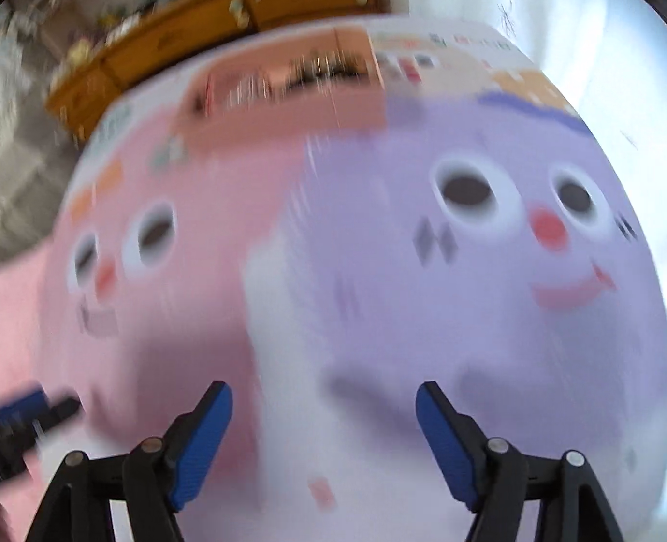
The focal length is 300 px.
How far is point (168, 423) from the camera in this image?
6.25 inches

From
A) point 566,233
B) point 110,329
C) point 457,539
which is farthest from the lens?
point 110,329

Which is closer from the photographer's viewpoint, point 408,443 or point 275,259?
point 408,443

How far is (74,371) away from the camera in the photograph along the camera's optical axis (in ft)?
0.614

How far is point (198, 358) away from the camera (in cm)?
17.3

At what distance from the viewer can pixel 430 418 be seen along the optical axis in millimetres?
88

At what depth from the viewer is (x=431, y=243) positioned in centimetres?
17.6

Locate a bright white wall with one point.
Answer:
[637,70]

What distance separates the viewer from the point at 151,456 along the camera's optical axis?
0.185 feet

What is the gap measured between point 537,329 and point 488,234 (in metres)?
0.068

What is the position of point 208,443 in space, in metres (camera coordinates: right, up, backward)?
(-0.041, -0.055, -0.078)

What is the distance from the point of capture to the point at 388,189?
195 mm

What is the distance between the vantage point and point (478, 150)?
0.652ft

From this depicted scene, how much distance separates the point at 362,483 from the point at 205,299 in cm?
15.3

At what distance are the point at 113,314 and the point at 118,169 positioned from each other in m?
0.193

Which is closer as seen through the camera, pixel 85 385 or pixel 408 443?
pixel 408 443

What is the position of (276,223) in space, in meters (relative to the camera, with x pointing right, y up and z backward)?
(-0.038, 0.033, -0.199)
